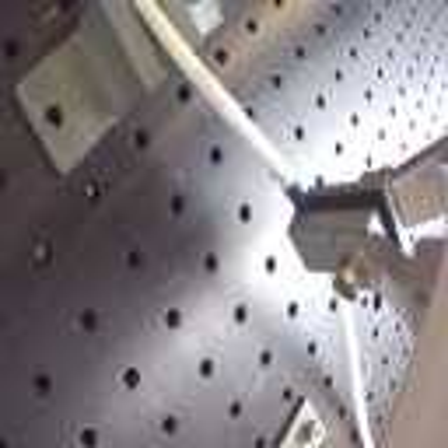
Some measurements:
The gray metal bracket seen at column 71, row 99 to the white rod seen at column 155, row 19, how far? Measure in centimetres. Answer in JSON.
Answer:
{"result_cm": 3.4}
